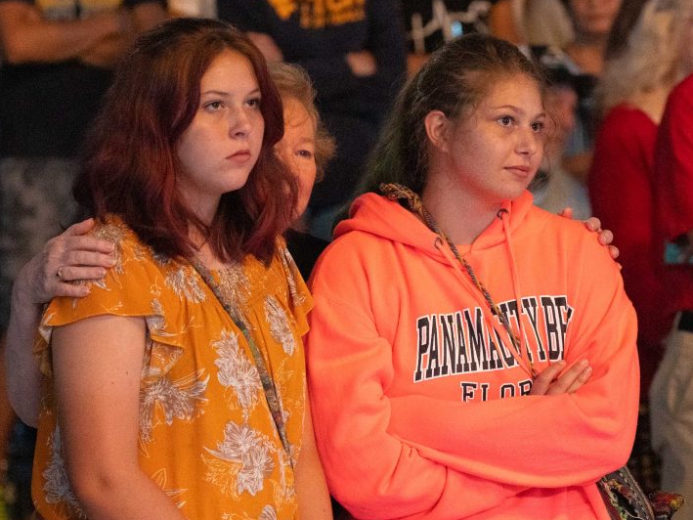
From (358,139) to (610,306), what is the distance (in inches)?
110

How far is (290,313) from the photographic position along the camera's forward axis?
461 cm

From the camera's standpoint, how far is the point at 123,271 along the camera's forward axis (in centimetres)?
401

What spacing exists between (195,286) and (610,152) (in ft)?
13.0

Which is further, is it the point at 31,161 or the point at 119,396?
the point at 31,161

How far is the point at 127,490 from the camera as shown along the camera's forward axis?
391 cm

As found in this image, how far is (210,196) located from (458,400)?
0.70 meters

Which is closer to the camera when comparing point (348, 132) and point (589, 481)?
point (589, 481)

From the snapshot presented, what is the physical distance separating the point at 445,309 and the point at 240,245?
58 cm

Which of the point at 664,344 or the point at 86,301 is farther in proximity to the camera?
the point at 664,344

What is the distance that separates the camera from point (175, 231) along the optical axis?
4135 mm

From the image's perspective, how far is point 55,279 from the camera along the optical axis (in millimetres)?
4024

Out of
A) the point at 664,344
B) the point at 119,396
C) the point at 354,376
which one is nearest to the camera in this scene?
the point at 119,396

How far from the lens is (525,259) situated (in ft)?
16.6

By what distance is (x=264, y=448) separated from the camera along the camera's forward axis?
165 inches

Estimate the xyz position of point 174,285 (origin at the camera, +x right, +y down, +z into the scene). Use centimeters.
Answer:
(-27, 4, 410)

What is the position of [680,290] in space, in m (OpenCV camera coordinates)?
(0.84, 0.08, 6.70)

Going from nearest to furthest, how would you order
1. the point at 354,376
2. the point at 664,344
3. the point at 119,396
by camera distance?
the point at 119,396, the point at 354,376, the point at 664,344

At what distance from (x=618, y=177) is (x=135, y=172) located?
155 inches

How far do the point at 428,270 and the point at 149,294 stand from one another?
107 centimetres

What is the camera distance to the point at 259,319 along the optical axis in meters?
4.37

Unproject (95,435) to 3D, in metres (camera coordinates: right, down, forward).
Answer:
(-0.37, 0.26, 3.91)

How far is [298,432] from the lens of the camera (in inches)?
177
